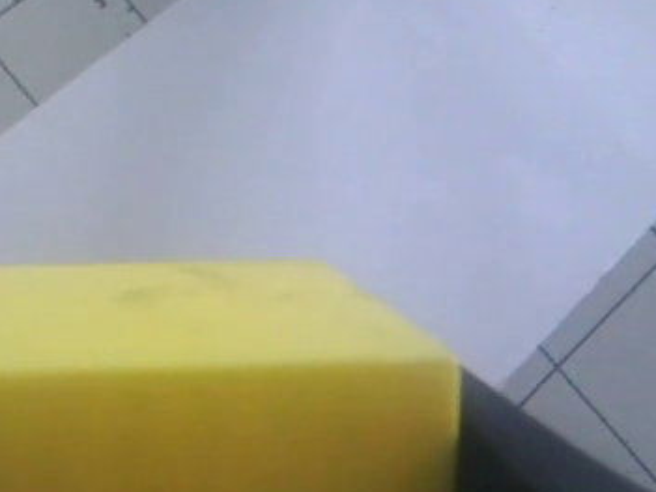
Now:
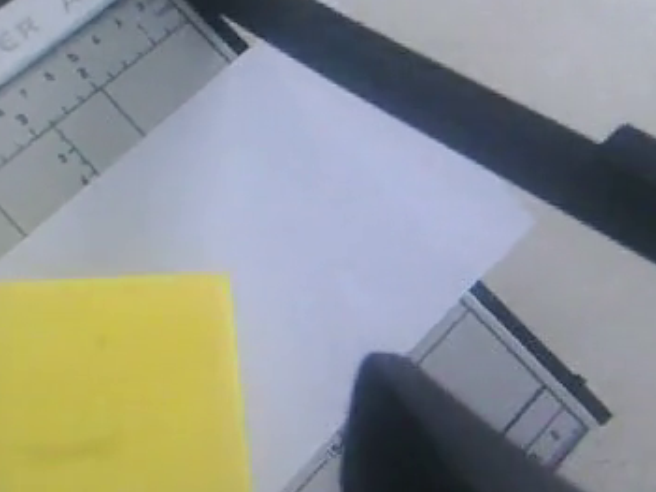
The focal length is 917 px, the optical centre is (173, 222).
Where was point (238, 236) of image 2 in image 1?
[348, 131]
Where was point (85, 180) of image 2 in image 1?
[126, 33]
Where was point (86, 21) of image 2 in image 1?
out of view
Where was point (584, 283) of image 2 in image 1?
out of view
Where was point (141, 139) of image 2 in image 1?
out of view
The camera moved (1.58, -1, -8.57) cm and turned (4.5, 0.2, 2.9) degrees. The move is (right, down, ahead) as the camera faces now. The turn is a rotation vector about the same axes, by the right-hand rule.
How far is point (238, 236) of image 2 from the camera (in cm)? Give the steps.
In image 1: (348, 131)
Lens distortion: small
Without the rotation = (348, 131) rotated by (-4.5, -0.2, -2.9) degrees = (341, 195)
Disparity in x = 341 - 238 = 103 px
Pixels from centre = 341 - 173 = 168 px
Depth = (focal length * move right - pixels from centre * move ahead) / disparity = (917 * 1.58 - 168 * (-8.57)) / 103 = (1448.86 - (-1439.76)) / 103 = 2888.62 / 103 = 28.0 cm
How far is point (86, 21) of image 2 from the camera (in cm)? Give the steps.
In image 1: out of view, so can't triangulate
Depth by eye: about 29.3 cm
